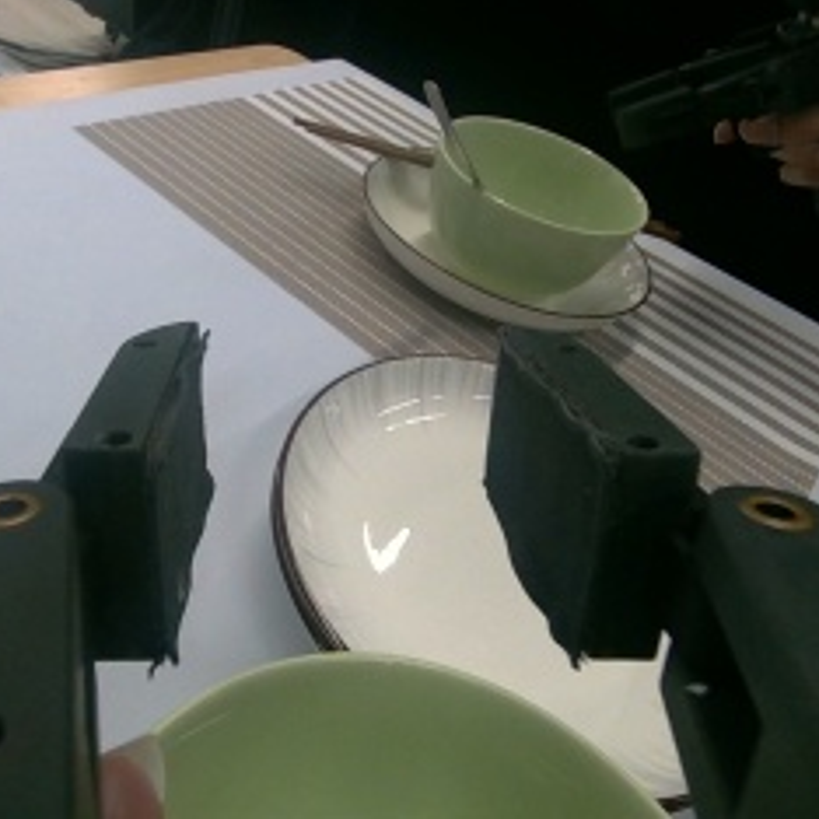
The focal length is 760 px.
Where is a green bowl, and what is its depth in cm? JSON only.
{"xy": [344, 736], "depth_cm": 15.8}
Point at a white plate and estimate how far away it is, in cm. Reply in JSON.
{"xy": [390, 547], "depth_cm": 27.8}
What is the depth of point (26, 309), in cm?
34.2
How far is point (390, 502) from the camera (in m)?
0.293
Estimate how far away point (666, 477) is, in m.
0.076
